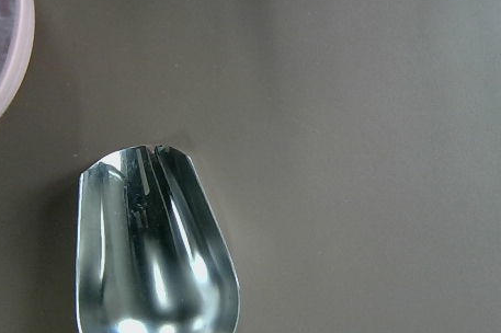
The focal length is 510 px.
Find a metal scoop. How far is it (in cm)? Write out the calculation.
Pixel: (157, 284)
Edge pixels: (76, 283), (237, 283)
Span in pixels = 237 - 76 = 161 px
True span ~ 9.7 cm
Distance = focal length * true span / span in pixels = 510 * 9.7 / 161 = 30.7 cm
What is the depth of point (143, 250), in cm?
32.0
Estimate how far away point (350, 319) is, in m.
0.357
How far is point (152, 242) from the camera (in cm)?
32.1
